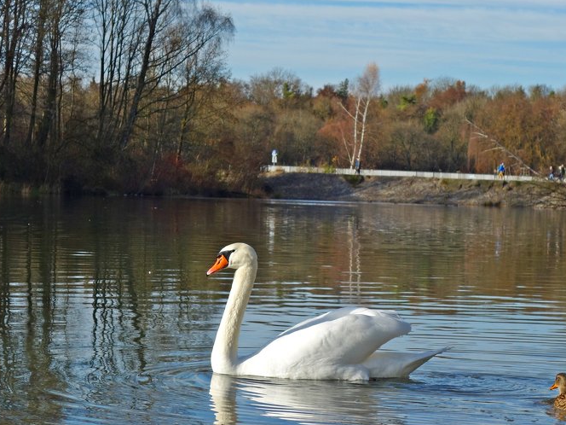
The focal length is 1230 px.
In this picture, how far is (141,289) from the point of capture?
647 inches

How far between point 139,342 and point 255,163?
189ft

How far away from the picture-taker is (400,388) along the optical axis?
9618 mm

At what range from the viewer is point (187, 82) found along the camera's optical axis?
200ft

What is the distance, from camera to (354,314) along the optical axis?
9.81 metres

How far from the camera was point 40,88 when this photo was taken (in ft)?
200

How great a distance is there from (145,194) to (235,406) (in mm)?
51205

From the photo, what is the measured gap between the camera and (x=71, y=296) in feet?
50.0

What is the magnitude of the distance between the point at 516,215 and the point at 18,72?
23202 mm

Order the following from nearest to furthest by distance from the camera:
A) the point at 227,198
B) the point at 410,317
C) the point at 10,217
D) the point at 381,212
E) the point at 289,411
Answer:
the point at 289,411 < the point at 410,317 < the point at 10,217 < the point at 381,212 < the point at 227,198

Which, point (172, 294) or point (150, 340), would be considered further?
point (172, 294)

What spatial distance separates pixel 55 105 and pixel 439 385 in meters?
48.5

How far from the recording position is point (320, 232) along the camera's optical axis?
33.3 meters

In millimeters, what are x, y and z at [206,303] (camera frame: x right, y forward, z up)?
(-933, 15203, -1114)

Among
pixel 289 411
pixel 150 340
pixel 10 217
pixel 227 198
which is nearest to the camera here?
pixel 289 411

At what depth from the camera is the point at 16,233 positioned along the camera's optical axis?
26538 millimetres

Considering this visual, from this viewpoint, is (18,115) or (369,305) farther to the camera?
(18,115)

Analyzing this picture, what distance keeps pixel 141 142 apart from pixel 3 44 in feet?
33.1

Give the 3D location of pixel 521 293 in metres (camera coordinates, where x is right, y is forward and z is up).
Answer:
(3.35, 17.23, -1.13)

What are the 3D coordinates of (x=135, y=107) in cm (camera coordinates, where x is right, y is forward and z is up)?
(-690, 5858, 495)

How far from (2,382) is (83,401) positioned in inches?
36.9

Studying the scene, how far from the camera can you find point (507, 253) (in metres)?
26.6

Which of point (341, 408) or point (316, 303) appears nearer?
point (341, 408)
